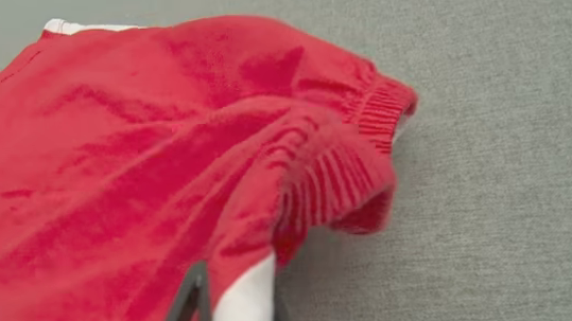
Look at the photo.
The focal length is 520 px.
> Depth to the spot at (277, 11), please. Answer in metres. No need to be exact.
Estimated at 0.35 metres.
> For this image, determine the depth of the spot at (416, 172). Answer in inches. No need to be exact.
It's roughly 9 inches from the lens.
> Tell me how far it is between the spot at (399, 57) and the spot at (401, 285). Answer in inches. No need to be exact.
Just about 5 inches.
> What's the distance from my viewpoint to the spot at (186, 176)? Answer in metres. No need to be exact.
About 0.22 metres.
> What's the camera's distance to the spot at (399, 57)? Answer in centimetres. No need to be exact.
About 28 centimetres from the camera.
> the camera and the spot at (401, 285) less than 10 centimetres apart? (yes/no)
No.
